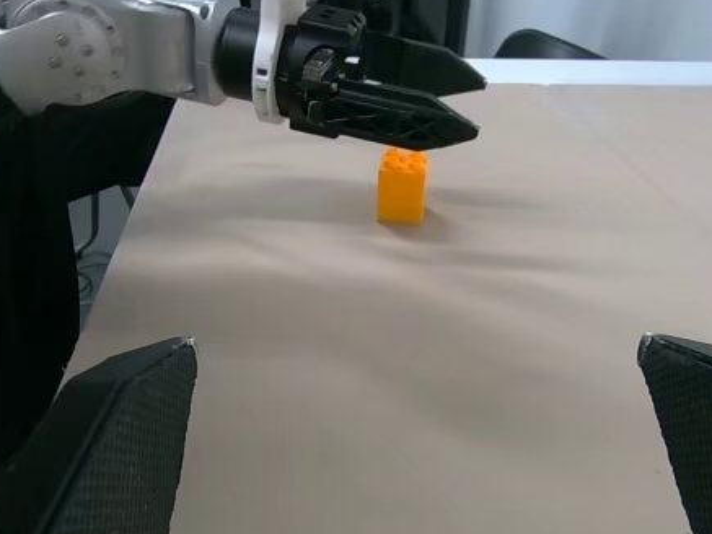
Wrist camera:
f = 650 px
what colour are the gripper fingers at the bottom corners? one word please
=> black
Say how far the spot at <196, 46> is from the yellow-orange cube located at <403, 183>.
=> 5.7 inches
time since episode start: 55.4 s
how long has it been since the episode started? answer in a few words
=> 55.4 seconds
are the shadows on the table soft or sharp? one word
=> soft
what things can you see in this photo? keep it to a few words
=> robot arm, toy block, table, gripper fingers
